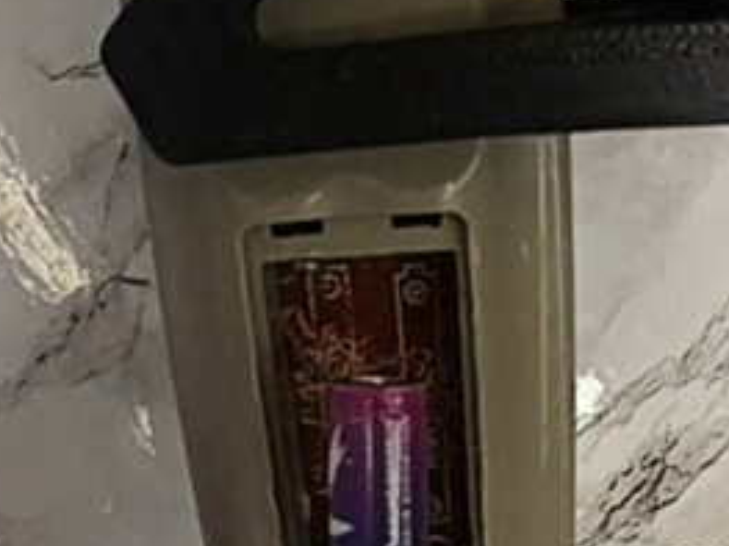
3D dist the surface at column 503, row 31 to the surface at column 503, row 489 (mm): 55
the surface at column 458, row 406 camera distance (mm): 109
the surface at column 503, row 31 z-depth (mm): 82
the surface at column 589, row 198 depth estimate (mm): 188
